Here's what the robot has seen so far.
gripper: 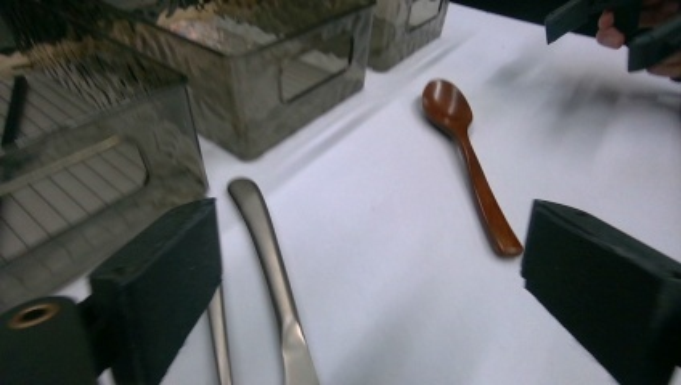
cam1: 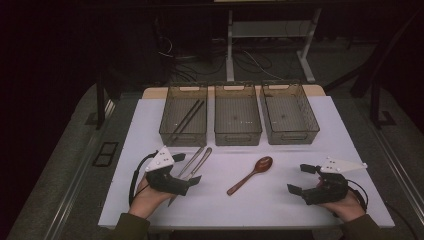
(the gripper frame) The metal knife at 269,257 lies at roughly 187 millimetres from the camera.
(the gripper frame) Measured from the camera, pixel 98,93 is 251 millimetres away.
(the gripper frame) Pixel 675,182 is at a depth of 264 millimetres.
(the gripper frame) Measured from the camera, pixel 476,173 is 240 millimetres away.
